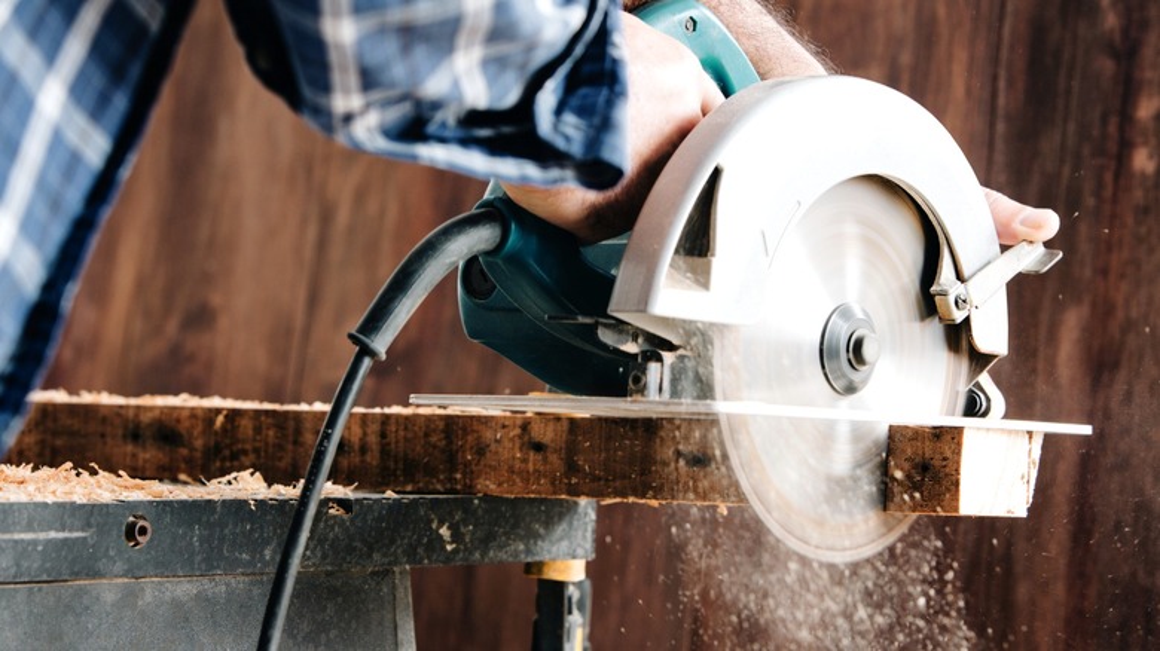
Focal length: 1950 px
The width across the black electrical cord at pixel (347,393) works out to 0.009 metres.
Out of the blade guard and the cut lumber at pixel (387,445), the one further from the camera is the cut lumber.
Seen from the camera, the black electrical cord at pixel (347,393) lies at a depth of 0.948 metres.
